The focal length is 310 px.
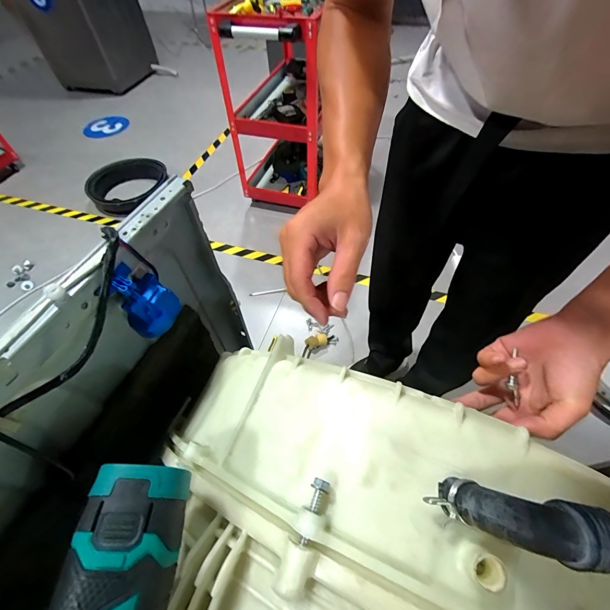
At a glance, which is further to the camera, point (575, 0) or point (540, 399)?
point (540, 399)

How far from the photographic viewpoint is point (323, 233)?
0.793ft

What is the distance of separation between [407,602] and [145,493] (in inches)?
5.74

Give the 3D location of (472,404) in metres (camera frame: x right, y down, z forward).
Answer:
(0.175, 0.104, 0.328)

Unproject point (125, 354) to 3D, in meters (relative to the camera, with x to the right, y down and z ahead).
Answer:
(-0.185, 0.051, 0.324)

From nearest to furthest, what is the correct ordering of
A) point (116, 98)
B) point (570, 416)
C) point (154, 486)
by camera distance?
point (154, 486) → point (570, 416) → point (116, 98)

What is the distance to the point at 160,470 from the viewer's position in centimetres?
17.4

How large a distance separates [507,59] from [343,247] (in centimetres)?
17.9

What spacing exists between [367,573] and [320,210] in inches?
9.04

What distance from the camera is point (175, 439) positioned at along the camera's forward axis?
289mm

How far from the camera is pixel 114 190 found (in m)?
1.621

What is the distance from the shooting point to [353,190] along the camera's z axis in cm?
25.5

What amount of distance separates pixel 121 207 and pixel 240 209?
20.91 inches

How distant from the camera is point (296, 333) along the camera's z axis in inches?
43.58

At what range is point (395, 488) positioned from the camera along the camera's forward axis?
0.619 ft

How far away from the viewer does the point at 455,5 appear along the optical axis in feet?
0.955

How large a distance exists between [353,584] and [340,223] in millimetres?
224

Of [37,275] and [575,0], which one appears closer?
[575,0]

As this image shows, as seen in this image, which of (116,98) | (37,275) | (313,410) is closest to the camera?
(313,410)

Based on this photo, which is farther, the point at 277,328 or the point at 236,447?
the point at 277,328

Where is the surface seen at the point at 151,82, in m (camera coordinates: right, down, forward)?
(-1.079, -1.567, 2.210)

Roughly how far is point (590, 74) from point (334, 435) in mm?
300

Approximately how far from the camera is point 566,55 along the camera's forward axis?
0.664 ft
